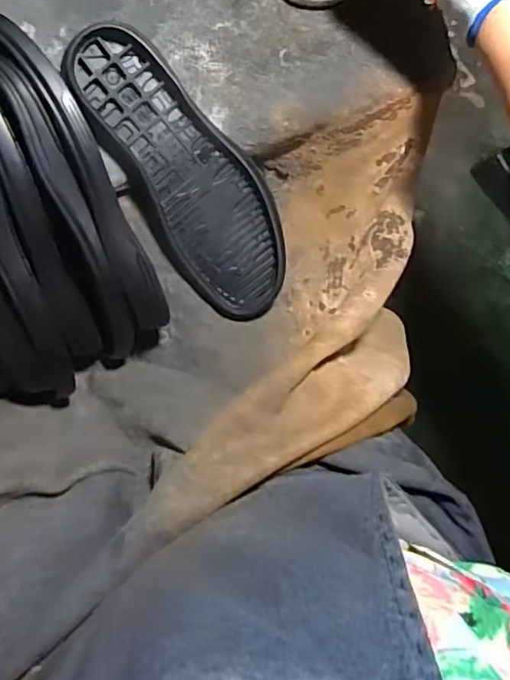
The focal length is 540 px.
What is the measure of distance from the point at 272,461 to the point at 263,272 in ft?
0.515

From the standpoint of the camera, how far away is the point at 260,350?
1.610ft

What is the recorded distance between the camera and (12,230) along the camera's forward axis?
0.354 m

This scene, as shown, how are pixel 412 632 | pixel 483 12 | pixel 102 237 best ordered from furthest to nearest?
pixel 102 237 > pixel 483 12 > pixel 412 632

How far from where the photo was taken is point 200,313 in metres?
0.487

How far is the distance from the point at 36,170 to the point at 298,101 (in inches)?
9.15

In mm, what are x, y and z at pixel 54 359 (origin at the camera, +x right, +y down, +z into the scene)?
(-165, 13, 437)

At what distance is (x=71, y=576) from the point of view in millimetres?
476

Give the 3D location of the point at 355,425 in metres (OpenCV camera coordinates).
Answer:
(0.077, 0.061, 0.472)

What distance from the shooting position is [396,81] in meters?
0.455

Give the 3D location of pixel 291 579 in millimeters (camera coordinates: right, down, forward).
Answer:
(14, 107, 291)

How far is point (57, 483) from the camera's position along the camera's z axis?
0.488 meters

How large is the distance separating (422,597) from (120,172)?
0.357 metres

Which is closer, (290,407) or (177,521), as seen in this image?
(177,521)

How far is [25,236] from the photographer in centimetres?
36.3

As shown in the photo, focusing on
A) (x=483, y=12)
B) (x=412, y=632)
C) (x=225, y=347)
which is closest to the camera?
(x=412, y=632)

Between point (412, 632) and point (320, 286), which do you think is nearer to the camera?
point (412, 632)

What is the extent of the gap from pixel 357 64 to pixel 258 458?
33.9 centimetres

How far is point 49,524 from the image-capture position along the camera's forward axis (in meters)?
0.481

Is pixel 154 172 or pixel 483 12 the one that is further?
pixel 154 172

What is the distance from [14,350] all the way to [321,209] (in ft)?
1.060

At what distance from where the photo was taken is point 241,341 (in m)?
0.489

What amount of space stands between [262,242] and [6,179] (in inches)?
8.85
